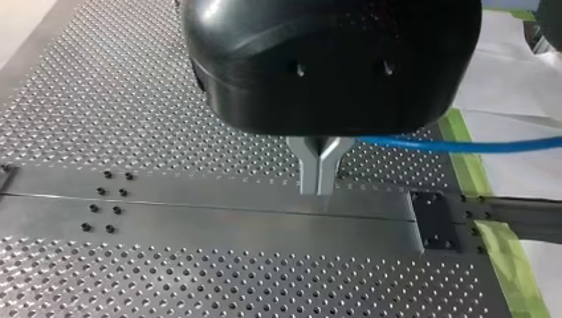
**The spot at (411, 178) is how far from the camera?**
Approx. 63.5 cm.

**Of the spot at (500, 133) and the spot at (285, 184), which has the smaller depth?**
The spot at (285, 184).

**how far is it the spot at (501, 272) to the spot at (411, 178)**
Approx. 18.1 cm.

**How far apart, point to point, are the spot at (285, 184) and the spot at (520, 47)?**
Approx. 74.4 cm.

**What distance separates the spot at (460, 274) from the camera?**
Approx. 52.9 cm.

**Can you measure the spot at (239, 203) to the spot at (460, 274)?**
Approx. 31.1 cm.

